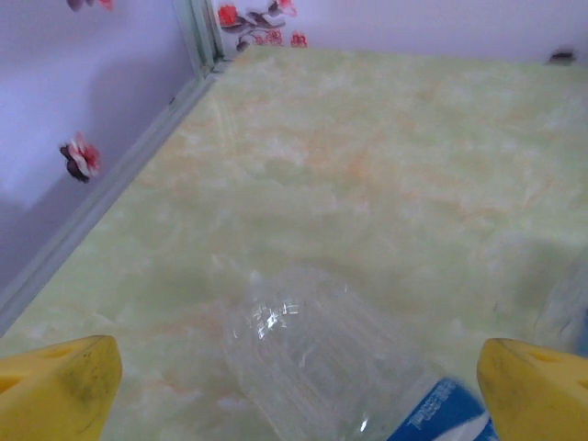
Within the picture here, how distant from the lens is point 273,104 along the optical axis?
0.346m

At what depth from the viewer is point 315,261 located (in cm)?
22.6

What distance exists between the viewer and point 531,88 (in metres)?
0.333

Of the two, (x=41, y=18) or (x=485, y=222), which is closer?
(x=485, y=222)

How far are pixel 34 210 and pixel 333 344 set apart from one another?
0.268 meters

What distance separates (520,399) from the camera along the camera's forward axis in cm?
7.6

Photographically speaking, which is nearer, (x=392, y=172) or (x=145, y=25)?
(x=392, y=172)

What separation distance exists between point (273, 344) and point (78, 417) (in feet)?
0.409

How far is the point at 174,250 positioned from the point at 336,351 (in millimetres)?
124

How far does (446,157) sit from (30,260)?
337 mm

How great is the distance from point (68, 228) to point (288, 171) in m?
0.187

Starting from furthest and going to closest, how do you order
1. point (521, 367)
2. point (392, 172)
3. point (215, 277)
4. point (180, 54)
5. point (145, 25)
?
point (180, 54)
point (145, 25)
point (392, 172)
point (215, 277)
point (521, 367)

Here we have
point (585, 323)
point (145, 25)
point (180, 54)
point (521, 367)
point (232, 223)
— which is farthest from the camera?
point (180, 54)

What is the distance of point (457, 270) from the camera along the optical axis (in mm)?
214

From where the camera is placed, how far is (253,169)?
28.6 centimetres

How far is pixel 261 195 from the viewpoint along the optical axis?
0.267m

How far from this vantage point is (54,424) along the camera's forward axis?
68 millimetres

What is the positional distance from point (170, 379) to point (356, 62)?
351mm

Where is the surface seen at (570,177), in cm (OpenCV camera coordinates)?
(19.8, -3.0, 25.6)

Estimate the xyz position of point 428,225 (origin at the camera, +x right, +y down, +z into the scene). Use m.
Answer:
(0.088, 0.004, 0.237)

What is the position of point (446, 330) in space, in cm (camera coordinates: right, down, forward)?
(8.1, 5.9, 19.1)

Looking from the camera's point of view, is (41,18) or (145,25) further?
(145,25)

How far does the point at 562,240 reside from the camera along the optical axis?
22.2cm
